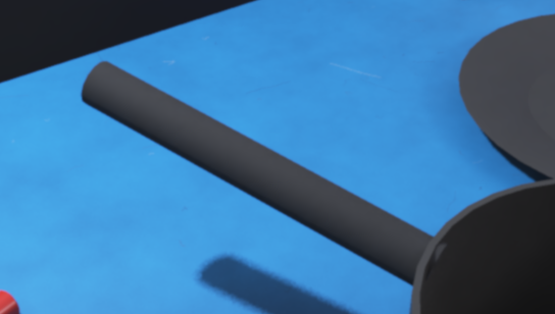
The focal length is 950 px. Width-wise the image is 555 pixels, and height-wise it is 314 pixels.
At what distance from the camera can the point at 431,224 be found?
1.742ft

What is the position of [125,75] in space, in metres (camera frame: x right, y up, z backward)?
(-0.067, 0.036, -0.421)

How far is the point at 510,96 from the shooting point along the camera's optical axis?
0.618 metres

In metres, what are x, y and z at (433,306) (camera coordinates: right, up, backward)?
(0.066, -0.064, -0.406)

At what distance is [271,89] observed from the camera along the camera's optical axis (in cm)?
63.5

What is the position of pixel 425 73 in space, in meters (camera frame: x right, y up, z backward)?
(0.102, 0.057, -0.653)

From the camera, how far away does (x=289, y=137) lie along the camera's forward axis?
593 mm

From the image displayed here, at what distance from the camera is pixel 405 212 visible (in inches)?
21.21

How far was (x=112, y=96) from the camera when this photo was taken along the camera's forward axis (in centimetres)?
41.7

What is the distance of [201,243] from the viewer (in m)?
0.516

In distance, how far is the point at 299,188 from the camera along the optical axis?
0.392 meters

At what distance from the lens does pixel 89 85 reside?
42.0 cm
